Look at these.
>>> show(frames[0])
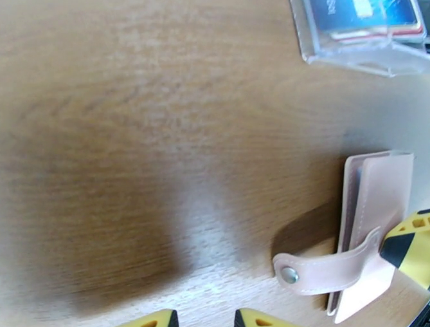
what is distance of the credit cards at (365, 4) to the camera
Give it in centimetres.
9.5

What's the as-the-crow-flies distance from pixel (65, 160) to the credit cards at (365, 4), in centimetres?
14.5

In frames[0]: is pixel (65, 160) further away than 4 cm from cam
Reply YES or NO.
YES

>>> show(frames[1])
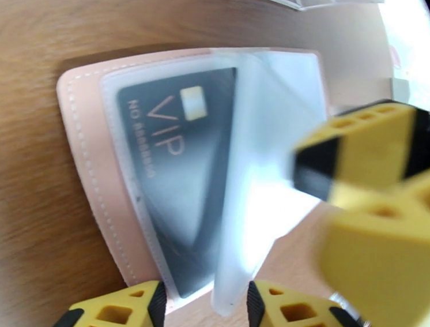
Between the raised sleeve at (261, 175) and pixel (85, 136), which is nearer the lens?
pixel (85, 136)

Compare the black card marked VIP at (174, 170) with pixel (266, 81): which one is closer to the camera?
black card marked VIP at (174, 170)

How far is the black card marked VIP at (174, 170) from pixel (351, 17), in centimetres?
27.5

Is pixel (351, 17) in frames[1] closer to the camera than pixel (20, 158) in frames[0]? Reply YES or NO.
NO

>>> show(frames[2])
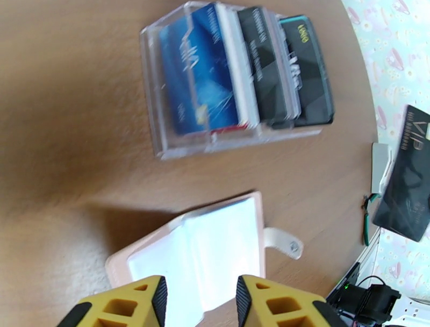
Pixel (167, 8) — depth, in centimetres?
15.6

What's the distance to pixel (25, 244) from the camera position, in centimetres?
11.2

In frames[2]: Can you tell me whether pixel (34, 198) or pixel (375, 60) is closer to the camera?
pixel (34, 198)

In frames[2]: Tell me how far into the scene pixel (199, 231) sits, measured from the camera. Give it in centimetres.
17.9

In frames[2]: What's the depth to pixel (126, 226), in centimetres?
15.3

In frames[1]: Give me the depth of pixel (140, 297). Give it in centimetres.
7.2

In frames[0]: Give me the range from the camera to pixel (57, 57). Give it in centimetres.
8.1

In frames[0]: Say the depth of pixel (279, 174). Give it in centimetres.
12.3

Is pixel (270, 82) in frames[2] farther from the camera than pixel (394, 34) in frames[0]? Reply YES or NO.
YES

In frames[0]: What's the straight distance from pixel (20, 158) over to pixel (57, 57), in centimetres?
3.9

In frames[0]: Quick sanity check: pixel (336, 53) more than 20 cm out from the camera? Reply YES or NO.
NO

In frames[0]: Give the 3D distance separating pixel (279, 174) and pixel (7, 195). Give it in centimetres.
11.7

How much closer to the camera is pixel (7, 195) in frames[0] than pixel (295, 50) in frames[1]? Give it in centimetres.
5.5

